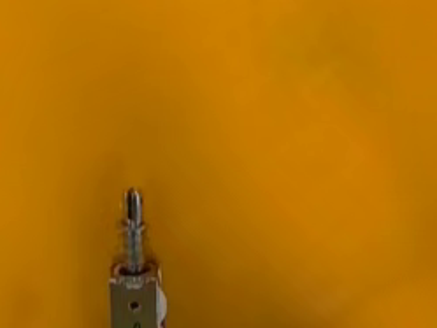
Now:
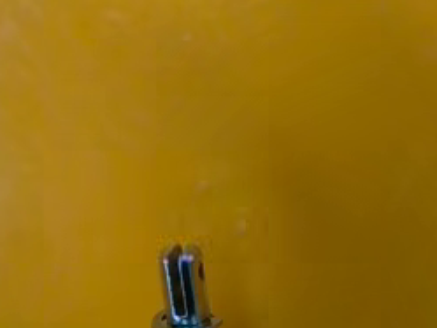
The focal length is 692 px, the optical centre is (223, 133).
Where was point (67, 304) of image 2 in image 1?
[6, 228]
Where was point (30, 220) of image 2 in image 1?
[2, 177]
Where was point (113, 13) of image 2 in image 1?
[88, 84]
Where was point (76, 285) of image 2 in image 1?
[15, 219]
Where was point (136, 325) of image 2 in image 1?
[41, 249]
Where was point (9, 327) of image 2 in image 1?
out of view
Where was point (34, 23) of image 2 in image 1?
[44, 76]
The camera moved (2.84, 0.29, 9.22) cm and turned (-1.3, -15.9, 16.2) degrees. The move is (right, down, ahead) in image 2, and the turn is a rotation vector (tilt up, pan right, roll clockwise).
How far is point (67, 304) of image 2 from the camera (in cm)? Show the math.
In image 1: (6, 228)
Lens distortion: small
With the camera's turn undone = (6, 228) rotated by (1.3, 15.9, -16.2) degrees = (234, 237)
Shift in x = 234 - 67 = 167 px
Pixels from centre = 234 - 223 = 11 px
Depth = (focal length * move right - pixels from centre * move ahead) / shift = (692 * 2.84 - 11 * 9.22) / 167 = (1965.28 - 101.42) / 167 = 1863.86 / 167 = 11.2 cm
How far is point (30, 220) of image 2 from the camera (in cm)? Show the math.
In image 1: (2, 177)
Lens distortion: small
With the camera's turn undone = (2, 177) rotated by (1.3, 15.9, -16.2) degrees = (217, 191)
Shift in x = 217 - 30 = 187 px
Pixels from centre = 217 - 223 = -6 px
Depth = (focal length * move right - pixels from centre * move ahead) / shift = (692 * 2.84 - (-6) * 9.22) / 187 = (1965.28 - (-55.32)) / 187 = 2020.6 / 187 = 10.8 cm
